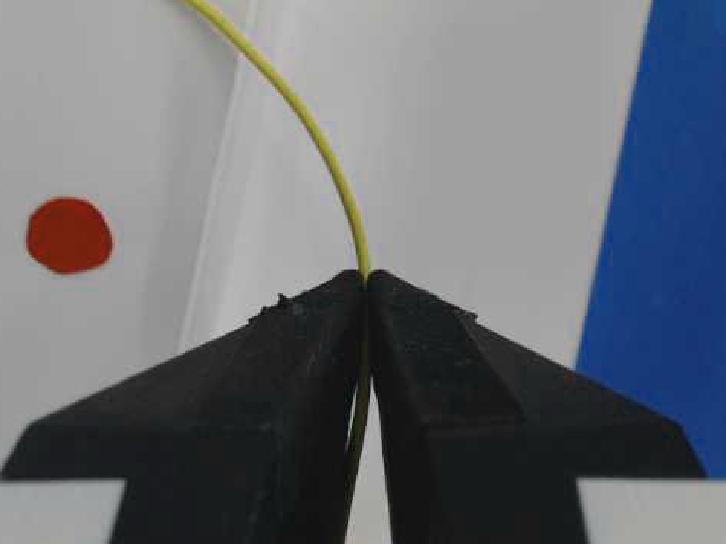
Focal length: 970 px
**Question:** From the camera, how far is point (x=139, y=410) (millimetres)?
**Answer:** about 81 mm

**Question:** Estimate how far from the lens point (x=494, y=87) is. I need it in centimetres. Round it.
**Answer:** about 22 cm

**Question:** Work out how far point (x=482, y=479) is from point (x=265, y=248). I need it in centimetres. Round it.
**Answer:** about 15 cm

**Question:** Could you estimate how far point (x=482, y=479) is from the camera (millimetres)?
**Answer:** about 71 mm

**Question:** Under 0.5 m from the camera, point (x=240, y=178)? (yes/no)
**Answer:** yes

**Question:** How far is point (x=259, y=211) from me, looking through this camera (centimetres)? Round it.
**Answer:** about 21 cm

